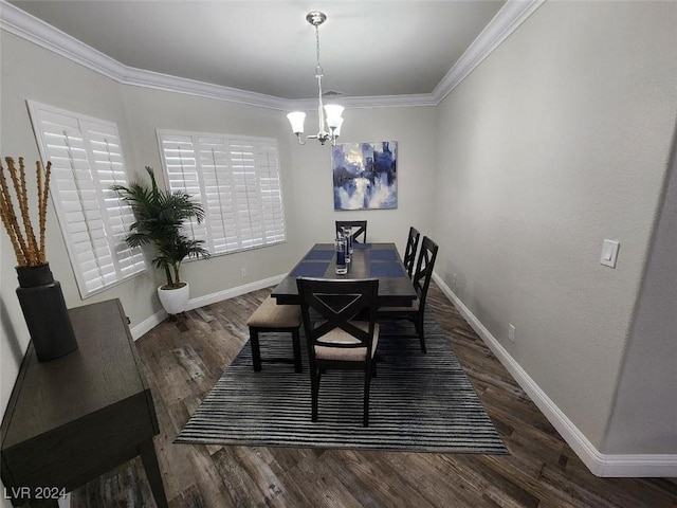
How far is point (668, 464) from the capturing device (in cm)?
142

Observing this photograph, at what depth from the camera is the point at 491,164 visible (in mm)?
2488

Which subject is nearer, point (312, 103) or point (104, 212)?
point (104, 212)

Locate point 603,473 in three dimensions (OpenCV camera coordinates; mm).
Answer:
(1362, 1128, 1433)

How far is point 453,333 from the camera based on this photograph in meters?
2.82

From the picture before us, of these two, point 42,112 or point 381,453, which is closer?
point 381,453

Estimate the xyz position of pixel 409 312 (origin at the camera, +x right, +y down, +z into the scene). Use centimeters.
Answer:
(61, 50, 236)

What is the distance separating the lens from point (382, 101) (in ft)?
13.2

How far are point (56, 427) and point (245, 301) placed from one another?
292cm

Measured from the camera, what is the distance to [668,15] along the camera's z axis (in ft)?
3.52

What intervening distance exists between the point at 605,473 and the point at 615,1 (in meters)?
2.28

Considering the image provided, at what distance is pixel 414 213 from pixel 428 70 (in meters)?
1.92

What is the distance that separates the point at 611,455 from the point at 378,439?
3.91ft

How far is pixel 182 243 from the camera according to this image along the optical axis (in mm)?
3074

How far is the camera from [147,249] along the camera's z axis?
3.12 meters

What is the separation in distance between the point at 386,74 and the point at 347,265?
2.26 m

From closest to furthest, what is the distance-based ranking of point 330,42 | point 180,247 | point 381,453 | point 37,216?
point 381,453
point 37,216
point 330,42
point 180,247

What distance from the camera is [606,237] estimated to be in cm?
137

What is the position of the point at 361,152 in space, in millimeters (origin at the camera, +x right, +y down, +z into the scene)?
(342, -1519, 4191)

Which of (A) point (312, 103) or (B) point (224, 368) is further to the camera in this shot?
(A) point (312, 103)

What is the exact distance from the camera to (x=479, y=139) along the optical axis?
2.71 meters

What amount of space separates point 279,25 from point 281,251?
291cm

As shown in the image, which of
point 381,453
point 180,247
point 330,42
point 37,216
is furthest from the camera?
point 180,247
